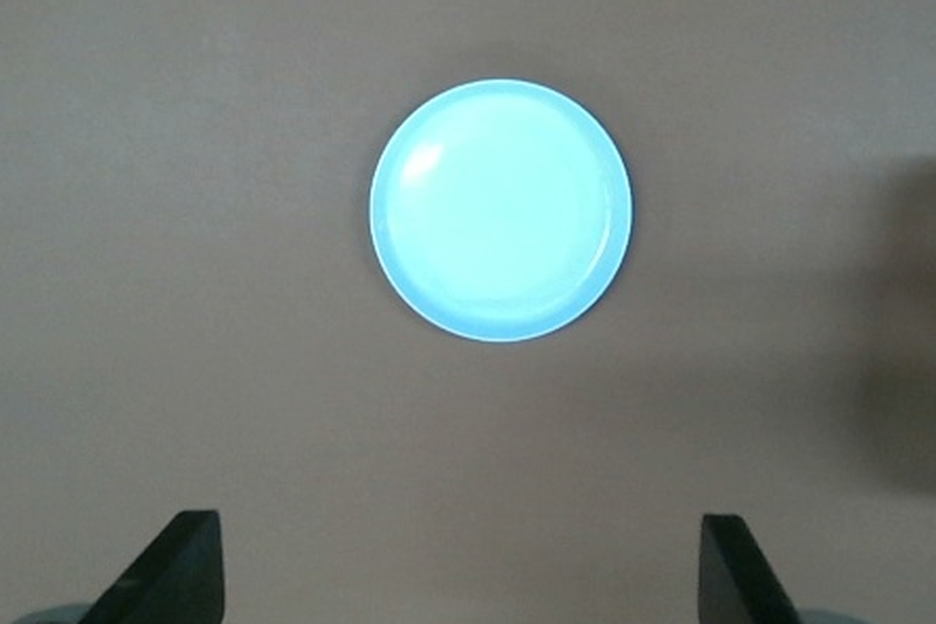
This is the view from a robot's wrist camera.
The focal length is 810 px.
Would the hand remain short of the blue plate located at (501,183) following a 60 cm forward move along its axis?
No.
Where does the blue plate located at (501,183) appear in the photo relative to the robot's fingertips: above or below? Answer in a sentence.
In the photo, the blue plate located at (501,183) is above the robot's fingertips.
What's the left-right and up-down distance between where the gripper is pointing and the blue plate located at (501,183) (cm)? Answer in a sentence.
The move is 0.2 cm to the right and 7.6 cm up.
